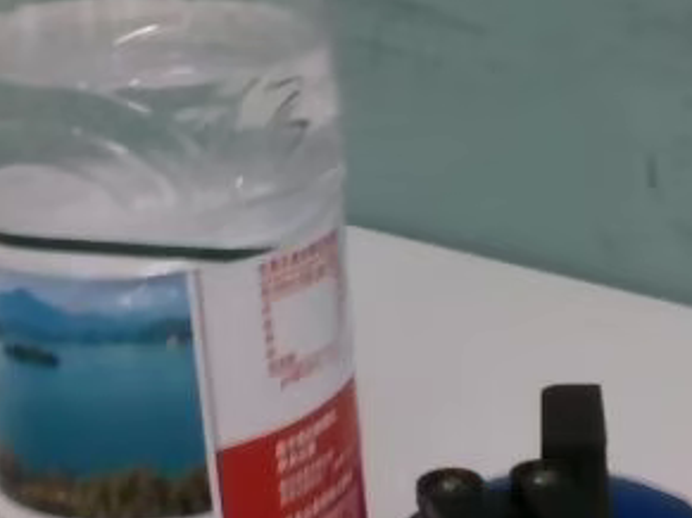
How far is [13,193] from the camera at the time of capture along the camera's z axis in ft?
0.73

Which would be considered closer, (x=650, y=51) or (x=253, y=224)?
(x=253, y=224)

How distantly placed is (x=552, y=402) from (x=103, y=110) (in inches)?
3.34

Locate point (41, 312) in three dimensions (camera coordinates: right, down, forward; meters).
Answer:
(-0.045, 0.008, 0.224)

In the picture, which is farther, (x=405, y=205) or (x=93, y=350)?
(x=405, y=205)

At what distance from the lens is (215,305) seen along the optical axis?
22.5 centimetres

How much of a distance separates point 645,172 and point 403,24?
122mm

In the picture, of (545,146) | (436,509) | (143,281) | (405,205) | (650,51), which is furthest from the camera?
(405,205)

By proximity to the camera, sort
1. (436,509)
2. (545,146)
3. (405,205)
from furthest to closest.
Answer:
(405,205), (545,146), (436,509)

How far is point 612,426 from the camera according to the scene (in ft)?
1.41

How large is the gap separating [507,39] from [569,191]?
62mm

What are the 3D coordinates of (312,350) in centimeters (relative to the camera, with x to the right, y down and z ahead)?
(-0.5, 1.5, 23.9)

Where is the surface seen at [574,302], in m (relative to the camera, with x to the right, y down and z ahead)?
(0.083, 0.016, 0.522)

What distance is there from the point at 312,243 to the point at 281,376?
0.072 feet

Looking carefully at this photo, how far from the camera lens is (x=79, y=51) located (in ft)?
0.70

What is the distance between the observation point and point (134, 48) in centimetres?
21.7

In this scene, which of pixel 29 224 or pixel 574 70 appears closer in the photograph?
pixel 29 224

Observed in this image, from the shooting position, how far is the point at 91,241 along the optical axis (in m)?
0.22

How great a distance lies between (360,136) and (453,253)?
6.8 cm

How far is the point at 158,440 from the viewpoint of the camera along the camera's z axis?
22.9 centimetres

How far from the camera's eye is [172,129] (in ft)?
0.72

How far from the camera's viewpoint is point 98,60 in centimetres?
21.6

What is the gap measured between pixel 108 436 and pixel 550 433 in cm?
8.9
